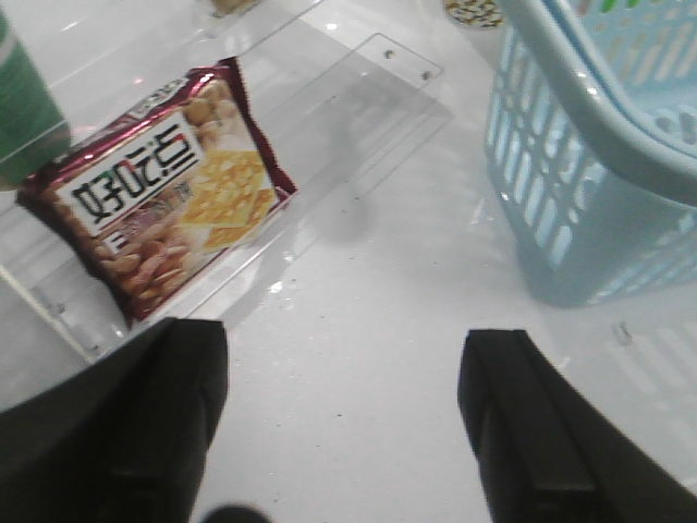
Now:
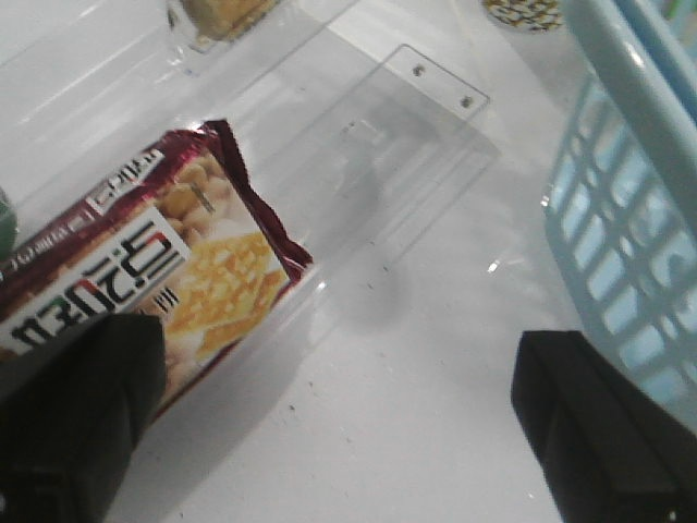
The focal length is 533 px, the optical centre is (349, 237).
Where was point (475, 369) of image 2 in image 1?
[426, 271]
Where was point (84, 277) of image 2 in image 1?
[126, 158]
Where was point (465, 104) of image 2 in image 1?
[425, 77]
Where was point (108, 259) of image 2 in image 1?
[144, 148]
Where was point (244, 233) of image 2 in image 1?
[244, 150]
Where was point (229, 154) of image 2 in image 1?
[235, 85]
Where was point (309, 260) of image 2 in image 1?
[295, 189]
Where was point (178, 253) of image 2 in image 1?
[194, 154]
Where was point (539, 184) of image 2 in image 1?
[482, 135]
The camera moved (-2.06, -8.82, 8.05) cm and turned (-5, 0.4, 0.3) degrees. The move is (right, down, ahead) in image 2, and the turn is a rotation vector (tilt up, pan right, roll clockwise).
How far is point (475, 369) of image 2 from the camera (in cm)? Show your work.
In image 1: (426, 271)
Lens distortion: small
With the camera's turn undone = (426, 271) rotated by (5, -0.4, -0.3) degrees = (422, 224)
Shift in y = 224 − 369 = -145 px
Pixels from centre = 224 − 237 = -13 px
Depth = (focal length × move down − pixels from centre × move ahead) ÷ shift = (533 × (-8.82) − (-13) × 8.05) ÷ (-145) = (-4701.06 − (-104.65)) ÷ (-145) = -4596.41 ÷ (-145) = 31.7 cm
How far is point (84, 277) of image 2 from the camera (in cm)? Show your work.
In image 1: (126, 158)
Lens distortion: small
With the camera's turn undone = (126, 158) rotated by (5, -0.4, -0.3) degrees = (117, 111)
Shift in y = 111 − 277 = -166 px
Pixels from centre = 111 − 237 = -126 px
Depth = (focal length × move down − pixels from centre × move ahead) ÷ shift = (533 × (-8.82) − (-126) × 8.05) ÷ (-166) = (-4701.06 − (-1014.3)) ÷ (-166) = -3686.76 ÷ (-166) = 22.2 cm
